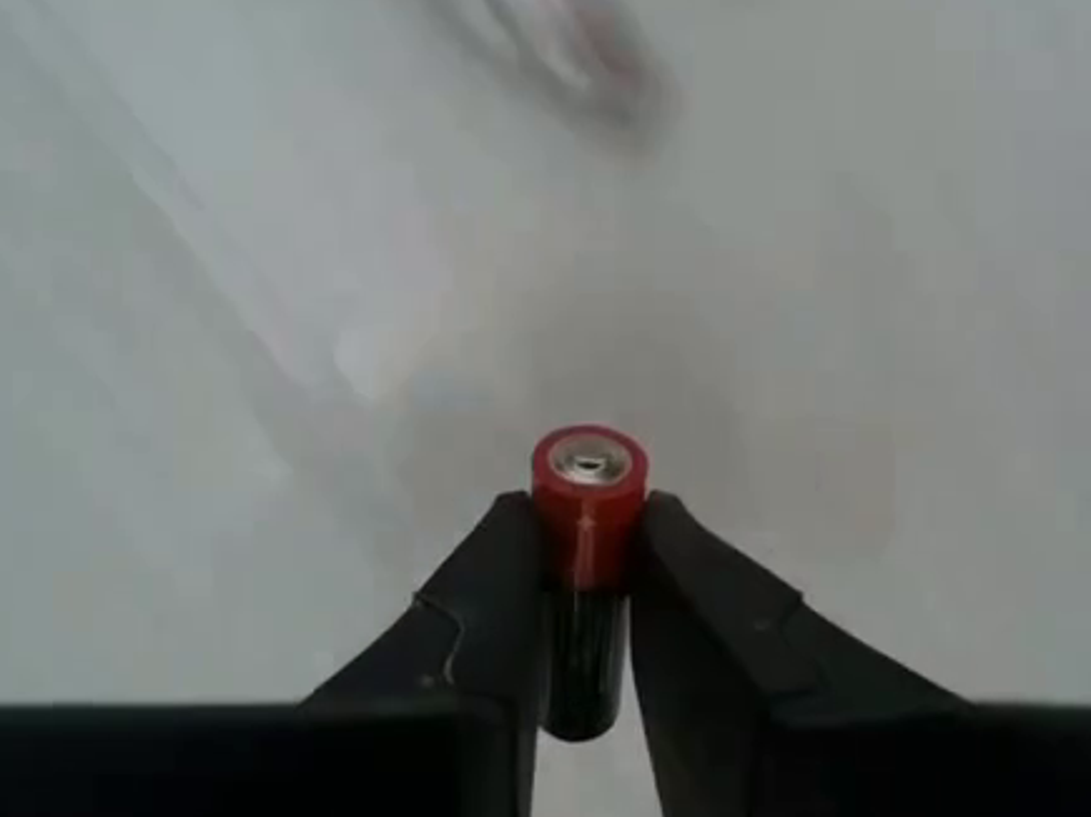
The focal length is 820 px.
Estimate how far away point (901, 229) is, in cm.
15.5
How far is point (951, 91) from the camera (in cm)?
15.2
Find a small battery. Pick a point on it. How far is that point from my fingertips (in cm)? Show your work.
Where the fingertips would meet: pixel (581, 522), depth ≈ 10.9 cm
Small battery: pixel (590, 467), depth ≈ 9.7 cm
Ahead = object depth - fingertip depth = 9.7 - 10.9 = -1.2 cm
Right of the fingertips ≈ 0.0 cm
Down from the fingertips ≈ -0.9 cm
Distance = √(ahead² + right² + down²) = √((-1.2)² + 0.0² + (-0.9)²) = 1.5 cm
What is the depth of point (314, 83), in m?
0.170
